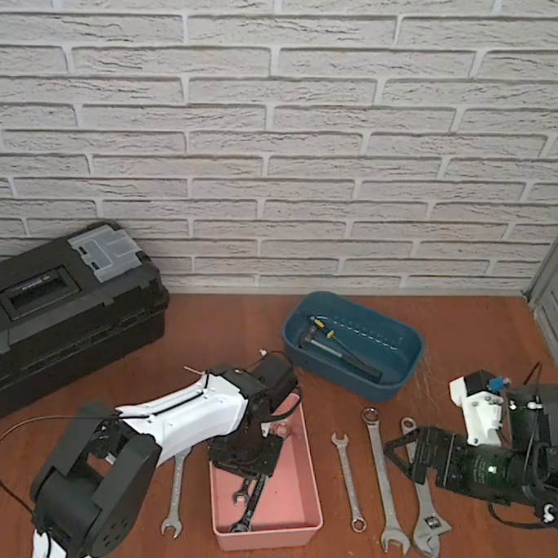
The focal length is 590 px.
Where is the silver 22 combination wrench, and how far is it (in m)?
(393, 535), 0.904 m
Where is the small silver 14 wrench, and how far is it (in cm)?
(357, 522), 91.4 cm
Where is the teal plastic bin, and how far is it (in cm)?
(346, 344), 113.7 cm
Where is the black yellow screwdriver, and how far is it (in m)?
(316, 319), 1.160 m
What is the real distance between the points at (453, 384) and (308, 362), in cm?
33.3
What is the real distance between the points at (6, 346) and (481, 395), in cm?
68.1
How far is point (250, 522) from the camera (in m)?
0.913
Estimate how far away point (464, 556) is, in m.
0.887
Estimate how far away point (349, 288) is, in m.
1.266
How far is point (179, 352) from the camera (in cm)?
114.1
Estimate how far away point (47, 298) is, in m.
0.974
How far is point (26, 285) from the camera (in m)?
0.991
